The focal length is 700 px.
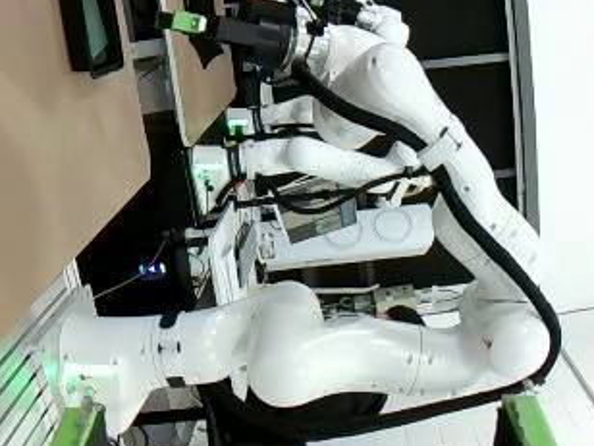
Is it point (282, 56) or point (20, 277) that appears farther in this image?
point (282, 56)

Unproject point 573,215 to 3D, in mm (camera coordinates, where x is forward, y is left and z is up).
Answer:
(4769, -1991, 55)

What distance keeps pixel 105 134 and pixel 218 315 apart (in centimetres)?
31.1

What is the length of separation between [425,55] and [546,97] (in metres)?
0.884

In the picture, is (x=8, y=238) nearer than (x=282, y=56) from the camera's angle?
Yes

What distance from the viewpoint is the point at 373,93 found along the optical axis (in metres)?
0.896

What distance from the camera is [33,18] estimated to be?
0.706 metres

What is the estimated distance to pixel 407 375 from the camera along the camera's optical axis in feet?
3.139

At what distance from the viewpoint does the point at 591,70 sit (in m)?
4.420

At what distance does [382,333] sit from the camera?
3.159 feet

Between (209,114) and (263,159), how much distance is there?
0.350m

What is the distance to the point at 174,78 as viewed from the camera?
1.899 m

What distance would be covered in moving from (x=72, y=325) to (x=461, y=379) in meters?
0.580

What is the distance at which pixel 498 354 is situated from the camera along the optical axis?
3.118 ft

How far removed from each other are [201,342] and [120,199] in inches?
9.22

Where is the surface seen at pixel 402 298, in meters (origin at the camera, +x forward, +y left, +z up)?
(5.199, -0.790, -0.566)

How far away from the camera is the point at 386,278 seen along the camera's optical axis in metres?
5.345

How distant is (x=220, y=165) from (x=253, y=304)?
1161 mm

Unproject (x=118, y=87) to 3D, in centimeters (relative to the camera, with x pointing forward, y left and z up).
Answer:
(99.4, 26.3, 19.8)

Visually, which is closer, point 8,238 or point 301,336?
point 8,238

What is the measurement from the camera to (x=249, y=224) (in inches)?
106.63
